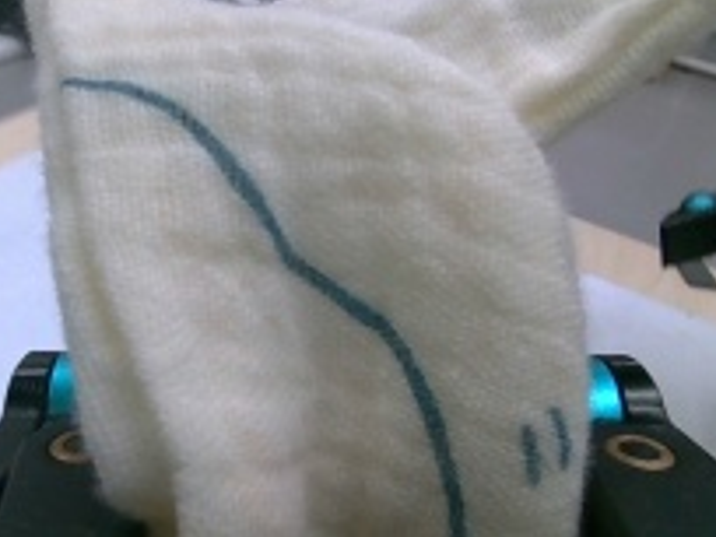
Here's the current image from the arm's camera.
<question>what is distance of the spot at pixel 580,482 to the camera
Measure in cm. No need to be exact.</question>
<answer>The depth is 7cm.</answer>
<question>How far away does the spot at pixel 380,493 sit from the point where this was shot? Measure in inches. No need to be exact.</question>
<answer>3in.</answer>
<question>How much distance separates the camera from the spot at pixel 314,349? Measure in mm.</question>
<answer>Roughly 67mm.</answer>
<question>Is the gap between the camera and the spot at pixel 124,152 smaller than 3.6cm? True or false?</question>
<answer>false</answer>
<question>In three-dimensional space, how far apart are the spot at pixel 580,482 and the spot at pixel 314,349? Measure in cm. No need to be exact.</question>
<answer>3cm</answer>
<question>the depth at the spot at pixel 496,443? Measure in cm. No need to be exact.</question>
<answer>The camera is 7cm from the spot at pixel 496,443.</answer>
